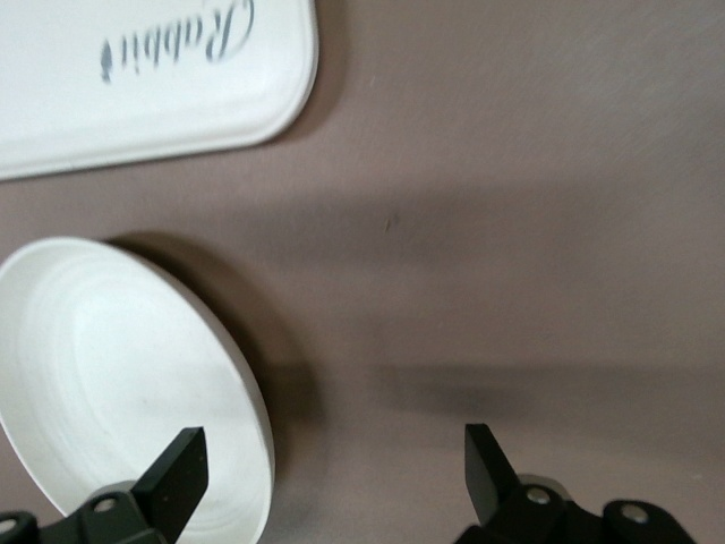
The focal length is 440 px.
Question: I'm trying to tell which is farther from the camera, the spot at (495,137) or the plate near (114,374).
Answer: the plate near (114,374)

Question: I need the depth offset of the spot at (134,363) relative to the spot at (139,107), please.
Answer: approximately 0.060 meters

Question: Report the depth value at the spot at (110,291).
Answer: approximately 0.235 meters

Question: how far is it the spot at (68,132) to the spot at (110,291)
Answer: approximately 0.082 meters

